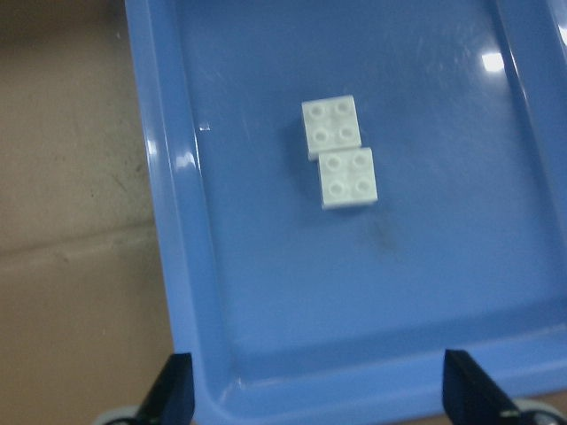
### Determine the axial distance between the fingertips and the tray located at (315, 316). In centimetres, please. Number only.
9.2

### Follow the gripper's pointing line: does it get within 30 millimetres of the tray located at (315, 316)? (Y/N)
Y

